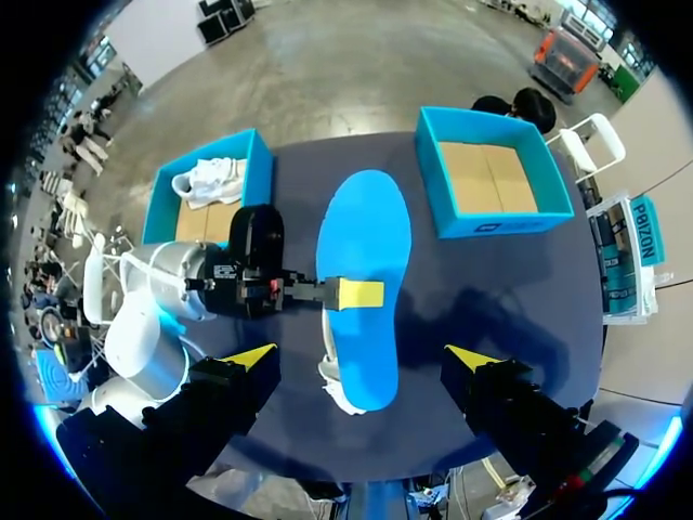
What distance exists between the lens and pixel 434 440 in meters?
0.43

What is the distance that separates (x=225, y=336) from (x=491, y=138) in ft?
3.06

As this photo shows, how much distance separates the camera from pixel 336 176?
0.56m

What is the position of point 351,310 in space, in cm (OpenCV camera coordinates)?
(-0.9, 3.9, 20.0)

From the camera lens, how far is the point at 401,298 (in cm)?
50.2

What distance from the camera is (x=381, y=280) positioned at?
20.2 cm

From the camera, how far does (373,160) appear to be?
562 mm

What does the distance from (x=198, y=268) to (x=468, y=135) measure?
2.270 feet

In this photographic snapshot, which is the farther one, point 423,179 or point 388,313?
point 423,179

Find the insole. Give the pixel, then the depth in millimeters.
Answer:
(366, 230), 210 millimeters

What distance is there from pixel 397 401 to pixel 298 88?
241.0cm

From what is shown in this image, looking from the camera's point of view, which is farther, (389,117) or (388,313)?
(389,117)

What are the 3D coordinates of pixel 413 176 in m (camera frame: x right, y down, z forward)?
(0.134, -0.235, 0.551)

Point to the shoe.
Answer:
(327, 381)

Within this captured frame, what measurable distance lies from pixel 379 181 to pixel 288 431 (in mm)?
598

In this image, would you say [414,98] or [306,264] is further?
[414,98]

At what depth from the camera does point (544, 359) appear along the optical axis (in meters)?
0.45

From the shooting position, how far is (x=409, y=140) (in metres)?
0.57

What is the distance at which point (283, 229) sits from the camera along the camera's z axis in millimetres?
221
